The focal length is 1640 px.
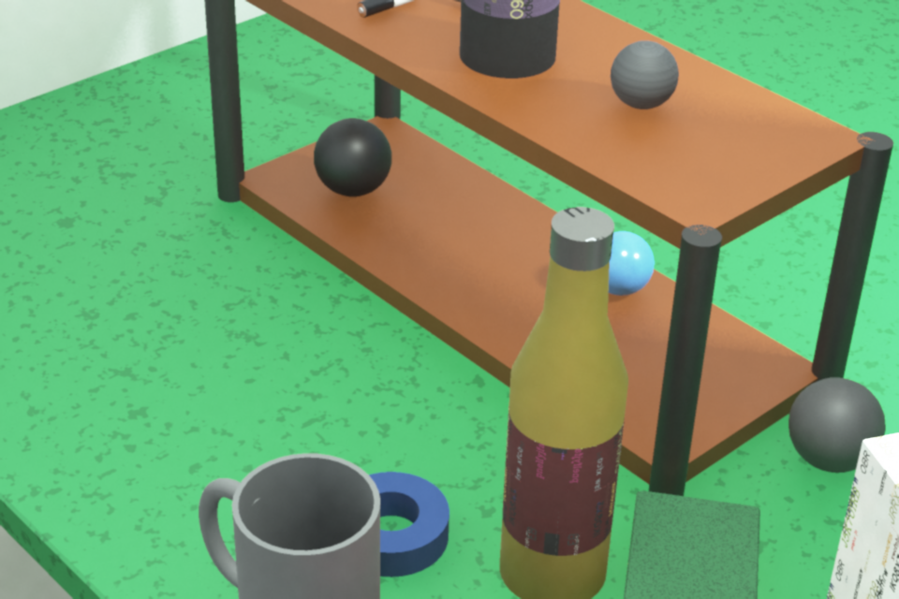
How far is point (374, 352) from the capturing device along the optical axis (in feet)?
3.521

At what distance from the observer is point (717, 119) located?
0.960 m

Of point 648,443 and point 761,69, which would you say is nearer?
point 648,443

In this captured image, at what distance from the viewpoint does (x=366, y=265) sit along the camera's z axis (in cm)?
112.6

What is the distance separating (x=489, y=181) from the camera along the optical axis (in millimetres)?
1218

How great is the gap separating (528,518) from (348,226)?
36.3cm

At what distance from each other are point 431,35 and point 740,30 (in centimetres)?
51.0

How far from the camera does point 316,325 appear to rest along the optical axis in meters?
1.095

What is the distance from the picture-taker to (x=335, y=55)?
1.406 meters

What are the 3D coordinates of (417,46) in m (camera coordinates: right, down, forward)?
(-0.020, -0.158, 1.024)

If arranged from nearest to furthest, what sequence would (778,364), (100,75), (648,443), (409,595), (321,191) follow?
1. (409,595)
2. (648,443)
3. (778,364)
4. (321,191)
5. (100,75)

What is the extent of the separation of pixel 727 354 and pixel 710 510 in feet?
0.546

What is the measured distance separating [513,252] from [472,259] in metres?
0.031

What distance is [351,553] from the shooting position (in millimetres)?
784

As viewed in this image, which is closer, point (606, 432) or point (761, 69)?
point (606, 432)

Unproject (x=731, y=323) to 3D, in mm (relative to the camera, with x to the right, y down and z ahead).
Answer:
(186, 16, 1083)

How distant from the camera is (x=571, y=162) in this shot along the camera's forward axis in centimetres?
91.6
